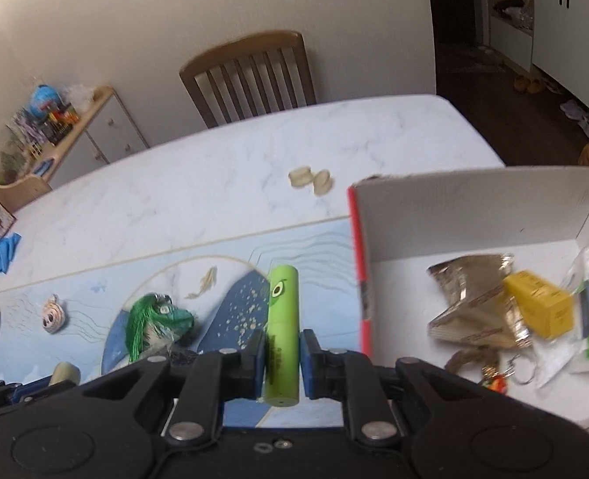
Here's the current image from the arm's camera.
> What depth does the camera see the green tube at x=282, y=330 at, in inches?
5.2 inches
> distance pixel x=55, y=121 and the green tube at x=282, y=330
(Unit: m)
1.285 meters
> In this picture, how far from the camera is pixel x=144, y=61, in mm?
1037 millimeters
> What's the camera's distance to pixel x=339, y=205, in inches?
15.9 inches
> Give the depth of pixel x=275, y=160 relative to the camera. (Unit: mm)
495 millimeters
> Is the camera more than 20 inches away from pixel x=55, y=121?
yes
